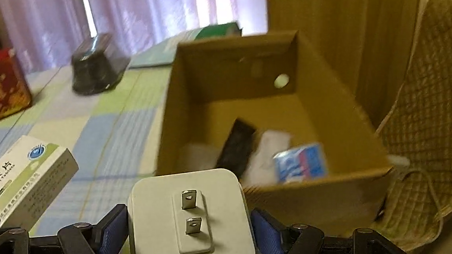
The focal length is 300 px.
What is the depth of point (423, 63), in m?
0.595
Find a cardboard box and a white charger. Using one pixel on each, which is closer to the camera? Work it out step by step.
Cardboard box: pixel (17, 190), depth: about 20.0 cm
White charger: pixel (190, 225), depth: about 11.4 cm
Comparison: 11.4 < 20.0
Closer: white charger
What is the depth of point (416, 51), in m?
0.613
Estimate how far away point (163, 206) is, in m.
0.125
